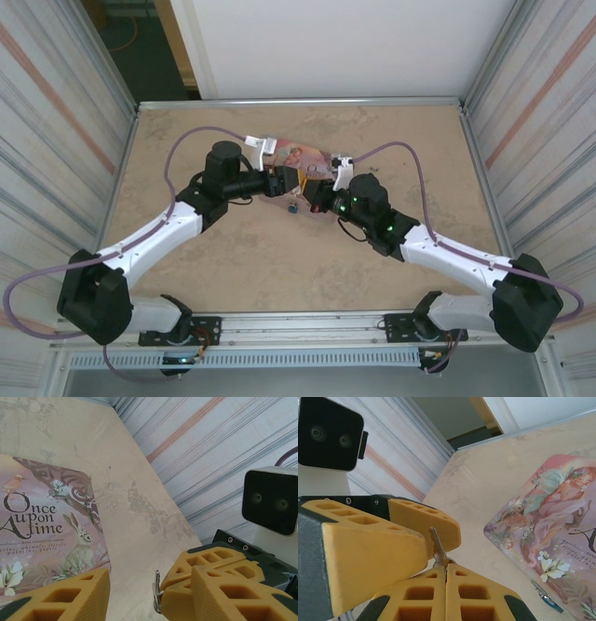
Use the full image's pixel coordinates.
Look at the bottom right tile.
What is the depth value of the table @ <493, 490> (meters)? 0.482
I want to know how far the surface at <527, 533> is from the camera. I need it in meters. 0.249
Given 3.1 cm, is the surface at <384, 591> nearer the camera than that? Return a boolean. False
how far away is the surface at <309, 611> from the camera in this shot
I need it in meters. 0.070
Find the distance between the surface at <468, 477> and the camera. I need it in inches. 23.8
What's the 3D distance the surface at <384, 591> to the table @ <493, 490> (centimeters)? 44.8
